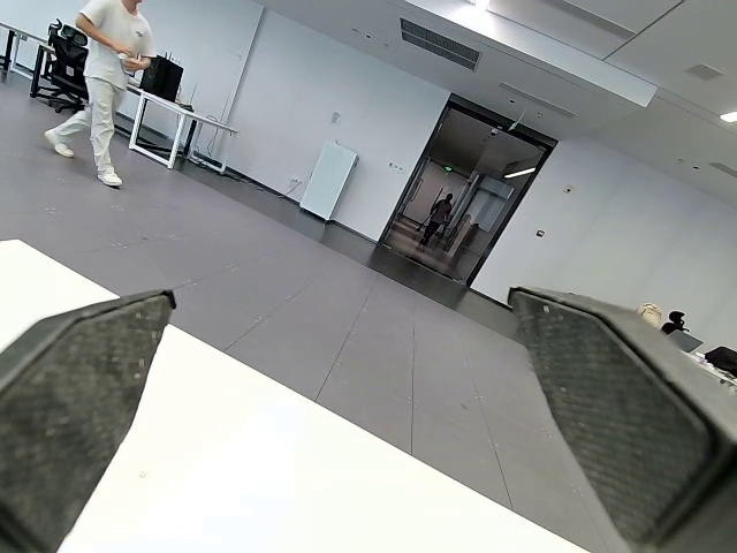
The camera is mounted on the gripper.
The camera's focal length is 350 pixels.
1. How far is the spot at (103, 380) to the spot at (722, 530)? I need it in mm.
Estimated: 104 millimetres.
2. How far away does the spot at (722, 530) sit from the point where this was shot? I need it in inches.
I'd say 2 inches.
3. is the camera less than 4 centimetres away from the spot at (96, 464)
Nope.
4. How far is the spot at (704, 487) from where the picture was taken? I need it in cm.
It's roughly 5 centimetres from the lens.
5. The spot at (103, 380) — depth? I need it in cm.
Roughly 7 centimetres from the viewpoint.
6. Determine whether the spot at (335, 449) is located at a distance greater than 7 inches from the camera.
Yep.
